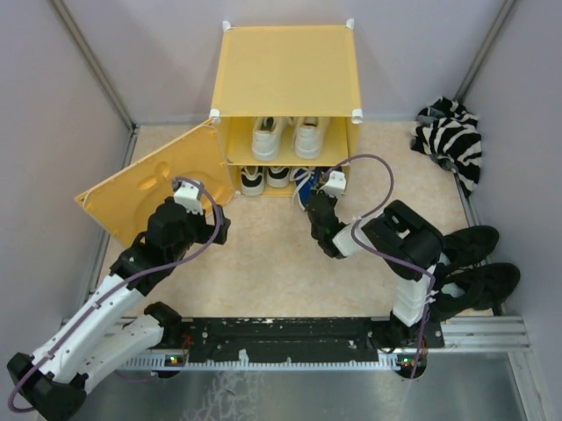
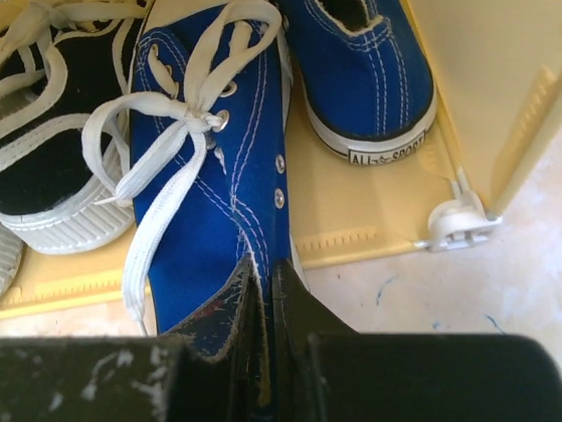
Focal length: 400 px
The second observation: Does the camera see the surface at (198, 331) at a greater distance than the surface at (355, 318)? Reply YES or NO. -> NO
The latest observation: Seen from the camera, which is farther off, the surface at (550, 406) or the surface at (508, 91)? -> Checking the surface at (550, 406) against the surface at (508, 91), the farther from the camera turns out to be the surface at (508, 91).
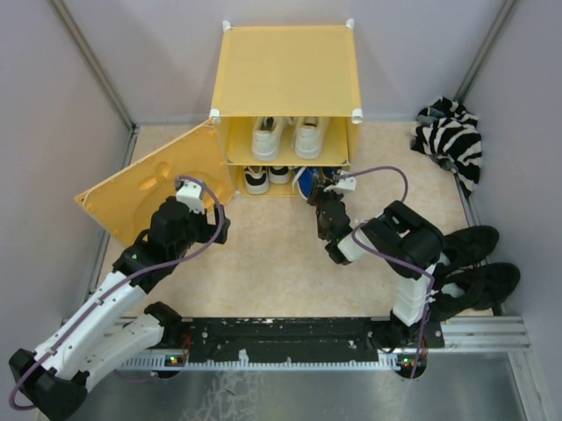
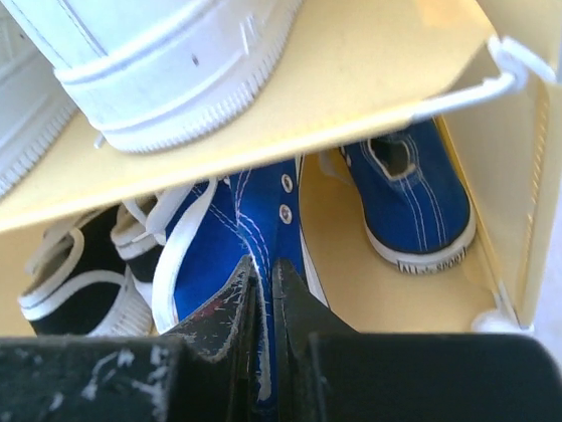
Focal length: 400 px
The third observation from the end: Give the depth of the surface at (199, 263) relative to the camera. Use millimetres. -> The surface at (199, 263) lies at roughly 161 mm from the camera.
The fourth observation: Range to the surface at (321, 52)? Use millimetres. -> Seen from the camera, the surface at (321, 52) lies at a depth of 151 mm.
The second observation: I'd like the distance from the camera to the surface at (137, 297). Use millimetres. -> Looking through the camera, the surface at (137, 297) is about 166 mm away.
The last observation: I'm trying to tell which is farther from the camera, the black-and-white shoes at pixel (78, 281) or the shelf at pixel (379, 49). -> Between the black-and-white shoes at pixel (78, 281) and the shelf at pixel (379, 49), the object deeper in the scene is the black-and-white shoes.
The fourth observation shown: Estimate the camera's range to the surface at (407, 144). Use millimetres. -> Measured from the camera, the surface at (407, 144) is 251 mm away.
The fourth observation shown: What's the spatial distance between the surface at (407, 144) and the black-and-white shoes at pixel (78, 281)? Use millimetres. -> Taking depth into account, the surface at (407, 144) and the black-and-white shoes at pixel (78, 281) are 237 mm apart.
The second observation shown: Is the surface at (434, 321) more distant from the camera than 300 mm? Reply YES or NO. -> NO
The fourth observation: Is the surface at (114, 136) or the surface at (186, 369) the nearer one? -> Measured from the camera, the closer of the surface at (114, 136) and the surface at (186, 369) is the surface at (186, 369).
